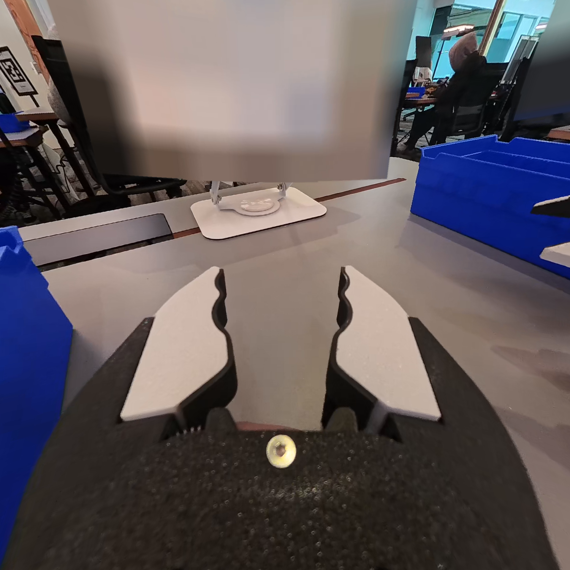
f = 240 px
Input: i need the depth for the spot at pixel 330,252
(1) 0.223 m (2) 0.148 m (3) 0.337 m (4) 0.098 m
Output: 3
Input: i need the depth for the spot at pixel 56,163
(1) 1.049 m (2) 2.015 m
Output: 2
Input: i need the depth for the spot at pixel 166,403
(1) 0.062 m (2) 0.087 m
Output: 1
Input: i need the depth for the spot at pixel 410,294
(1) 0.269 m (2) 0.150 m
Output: 1
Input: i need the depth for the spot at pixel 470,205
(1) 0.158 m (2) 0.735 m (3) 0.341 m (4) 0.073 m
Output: 3
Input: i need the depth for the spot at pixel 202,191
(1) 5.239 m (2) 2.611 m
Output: 2
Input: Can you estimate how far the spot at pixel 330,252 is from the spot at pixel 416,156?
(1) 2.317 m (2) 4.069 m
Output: 2
